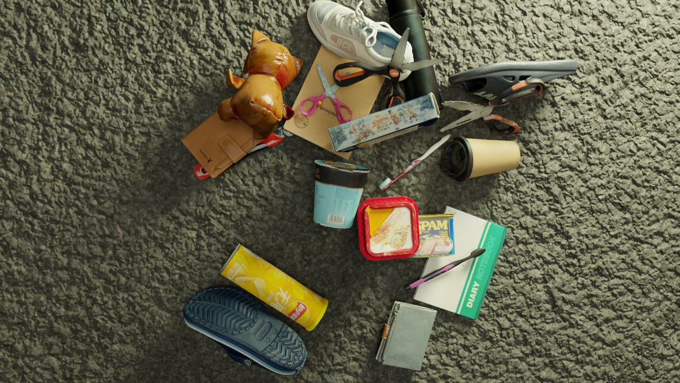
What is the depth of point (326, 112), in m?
0.980
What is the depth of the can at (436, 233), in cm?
99.4
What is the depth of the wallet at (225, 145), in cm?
94.6
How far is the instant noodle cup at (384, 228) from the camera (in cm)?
95.5
